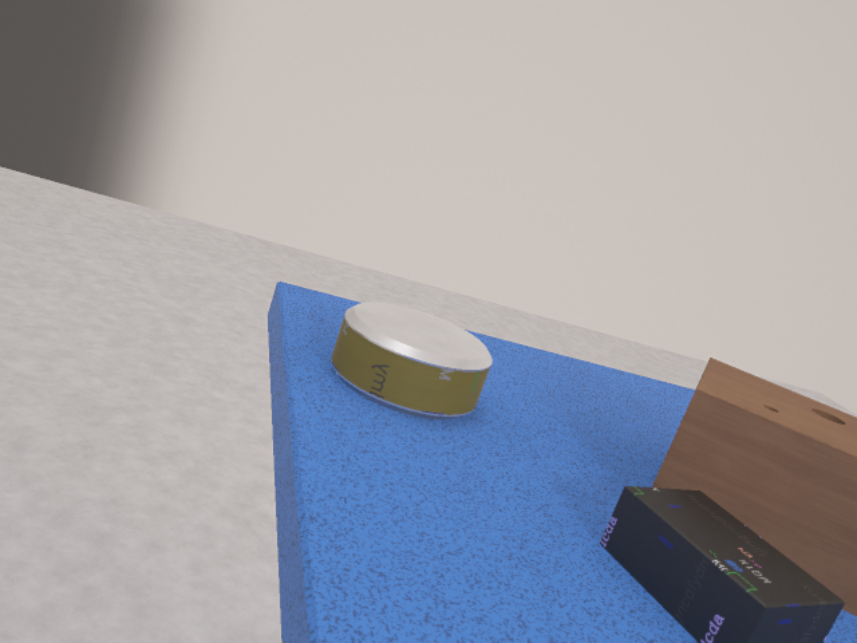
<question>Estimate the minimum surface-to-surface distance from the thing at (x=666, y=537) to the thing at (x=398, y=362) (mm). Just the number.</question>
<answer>105</answer>
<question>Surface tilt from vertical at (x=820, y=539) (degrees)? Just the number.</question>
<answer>0</answer>
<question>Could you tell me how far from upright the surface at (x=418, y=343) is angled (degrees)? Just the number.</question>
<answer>88</answer>
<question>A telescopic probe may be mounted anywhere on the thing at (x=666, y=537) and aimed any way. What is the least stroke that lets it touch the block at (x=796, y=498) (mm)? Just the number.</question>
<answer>21</answer>
